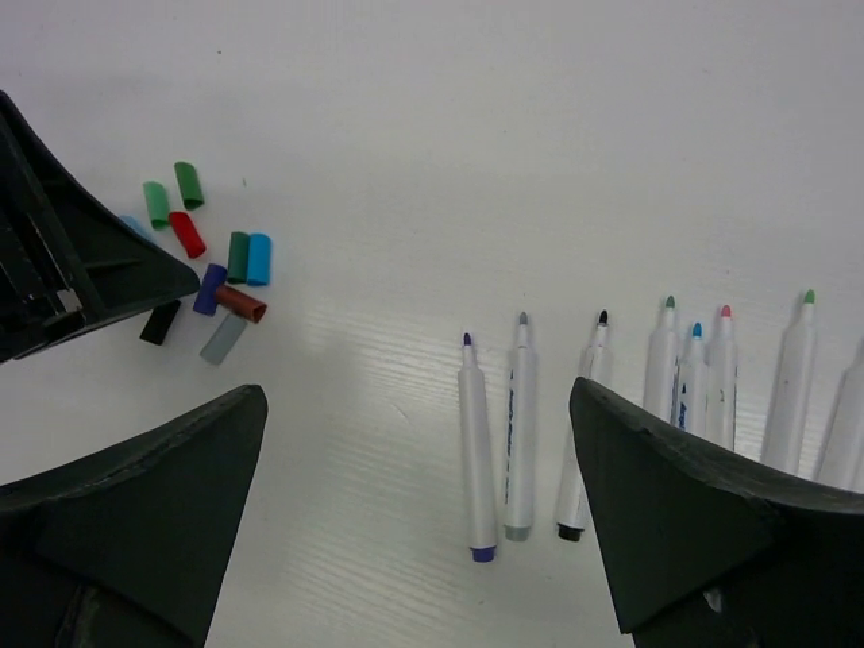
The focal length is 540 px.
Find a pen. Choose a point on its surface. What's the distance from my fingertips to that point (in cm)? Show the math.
Where the fingertips would meet: pixel (415, 397), depth ≈ 14.9 cm
Pen: pixel (473, 384), depth ≈ 27.4 cm
Forward = object depth - fingertip depth = 27.4 - 14.9 = 12.5 cm
Right of the fingertips ≈ 2.5 cm
Down from the fingertips ≈ 1.0 cm
Straight-line distance = √(forward² + right² + down²) = √(12.5² + 2.5² + 1.0²) = 12.8 cm
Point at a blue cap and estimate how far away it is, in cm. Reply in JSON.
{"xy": [481, 554], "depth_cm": 25.3}
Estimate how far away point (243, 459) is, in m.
0.133
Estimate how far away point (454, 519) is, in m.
0.262
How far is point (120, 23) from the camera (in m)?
0.390
